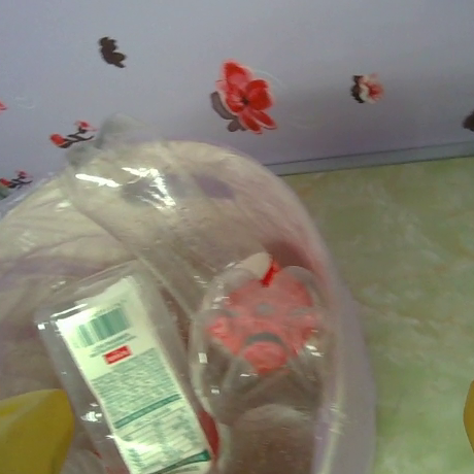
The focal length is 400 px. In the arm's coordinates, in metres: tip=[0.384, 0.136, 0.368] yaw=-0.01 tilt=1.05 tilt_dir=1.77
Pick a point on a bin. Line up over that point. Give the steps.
Bin: pixel (340, 310)
Where the gripper would land: (321, 435)
Offset right in the picture ≈ 0.012 m
Offset up in the picture ≈ 0.043 m
Picture right, in the arm's axes = (cos(yaw), sin(yaw)) = (cos(-0.01), sin(-0.01)) = (1.000, -0.010)
Picture up, in the arm's axes = (-sin(yaw), cos(yaw)) = (0.010, 1.000)
Move = offset right · picture right + offset up · picture up = 0.012 · (1.000, -0.010) + 0.043 · (0.010, 1.000) = (0.012, 0.043) m
New position = tip + move = (0.384, 0.136) + (0.012, 0.043) = (0.396, 0.179) m
Distance to move = √(0.012² + 0.043²) = 0.045 m
Lined up to begin with (within 0.02 m)? 0.045 ≥ 0.02, so no
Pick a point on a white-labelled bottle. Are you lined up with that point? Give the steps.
White-labelled bottle: pixel (128, 380)
Where the gripper would land: (321, 435)
Offset right in the picture ≈ -0.109 m
Offset up in the picture ≈ 0.038 m
Picture right, in the arm's axes = (cos(yaw), sin(yaw)) = (cos(-0.01), sin(-0.01)) = (1.000, -0.010)
Picture up, in the arm's axes = (-sin(yaw), cos(yaw)) = (0.010, 1.000)
Move = offset right · picture right + offset up · picture up = -0.109 · (1.000, -0.010) + 0.038 · (0.010, 1.000) = (-0.109, 0.039) m
New position = tip + move = (0.384, 0.136) + (-0.109, 0.039) = (0.275, 0.175) m
Distance to move = √((-0.109)² + 0.039²) = 0.116 m
Lined up (within 0.02 m)? 0.116 ≥ 0.02, so no
